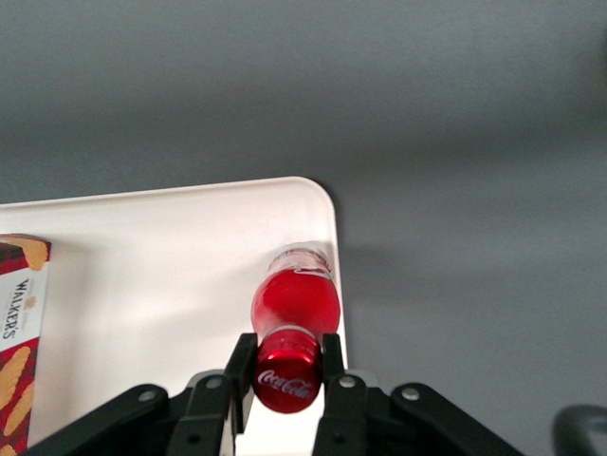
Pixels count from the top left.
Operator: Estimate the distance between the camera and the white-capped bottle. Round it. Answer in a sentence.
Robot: I can't tell, because I don't see any white-capped bottle.
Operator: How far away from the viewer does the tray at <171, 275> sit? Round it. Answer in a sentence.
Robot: The range from the camera to the tray at <171, 275> is 34 cm.
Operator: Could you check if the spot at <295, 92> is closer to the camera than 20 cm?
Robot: No
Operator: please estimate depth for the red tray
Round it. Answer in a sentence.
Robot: The camera can't see the red tray from here.
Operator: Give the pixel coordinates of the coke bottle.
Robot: <294, 313>
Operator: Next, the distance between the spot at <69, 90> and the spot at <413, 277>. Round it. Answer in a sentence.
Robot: The segment joining the spot at <69, 90> and the spot at <413, 277> has a length of 35 cm.
